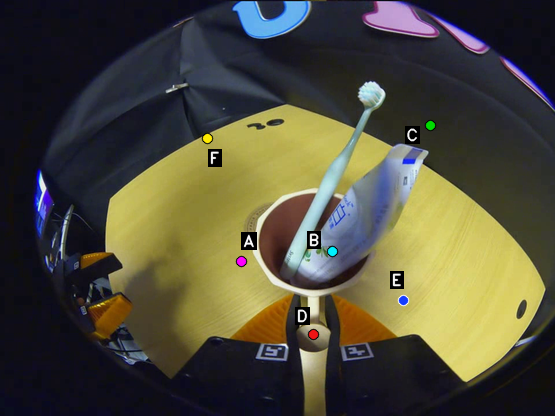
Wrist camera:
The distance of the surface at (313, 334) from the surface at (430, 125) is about 0.382 m.
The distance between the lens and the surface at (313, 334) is 0.082 m.
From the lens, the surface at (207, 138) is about 0.553 m away.
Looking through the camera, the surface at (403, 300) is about 0.154 m away.
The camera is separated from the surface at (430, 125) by 0.217 m.
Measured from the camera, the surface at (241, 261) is 0.245 m away.
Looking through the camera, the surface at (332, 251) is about 0.096 m away.
